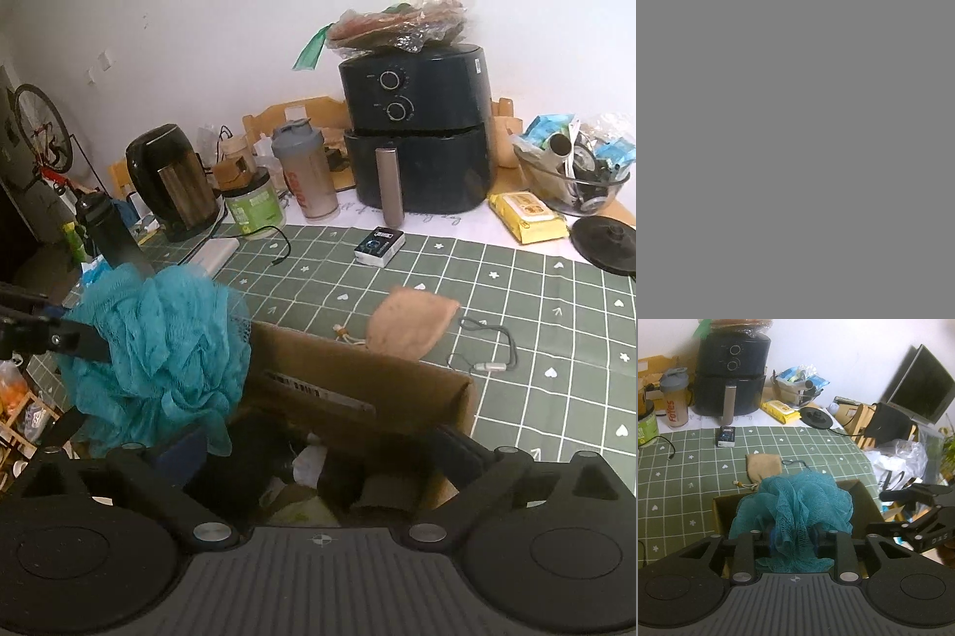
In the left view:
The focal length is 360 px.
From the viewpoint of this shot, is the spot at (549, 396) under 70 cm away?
Yes
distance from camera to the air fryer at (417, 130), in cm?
About 52.9 cm from the camera.
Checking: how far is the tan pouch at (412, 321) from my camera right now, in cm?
Its depth is about 44.4 cm.
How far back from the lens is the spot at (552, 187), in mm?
496 mm from the camera.
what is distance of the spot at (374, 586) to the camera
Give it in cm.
It's roughly 4.2 cm from the lens.
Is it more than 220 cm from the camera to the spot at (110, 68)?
No
